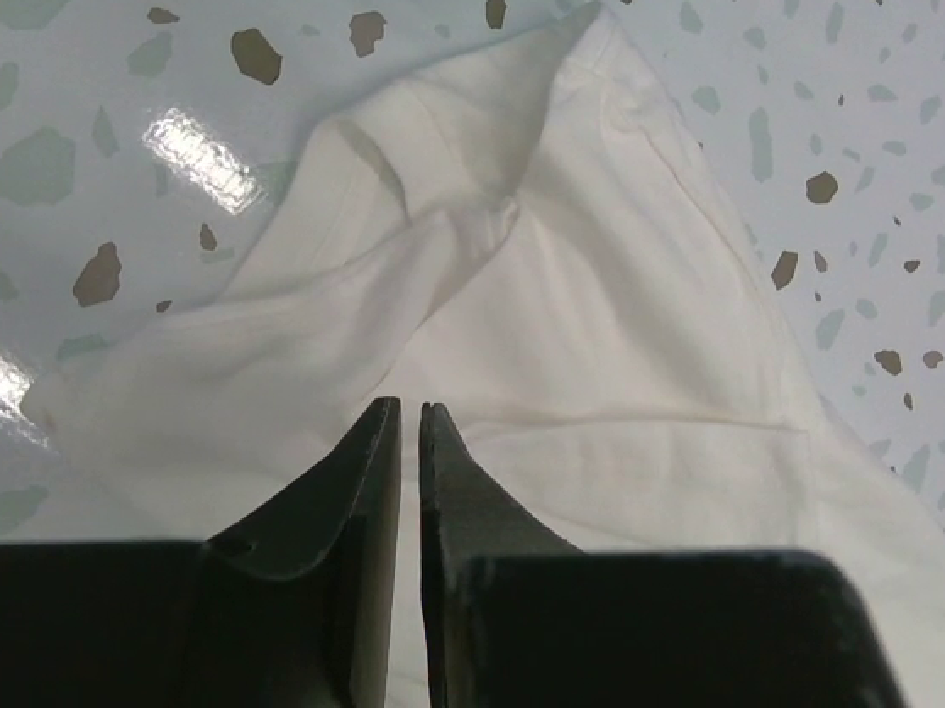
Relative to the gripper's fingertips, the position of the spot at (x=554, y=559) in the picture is lower.
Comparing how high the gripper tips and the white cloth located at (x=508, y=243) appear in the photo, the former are lower.
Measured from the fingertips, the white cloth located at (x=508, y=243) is 10.1 centimeters away.
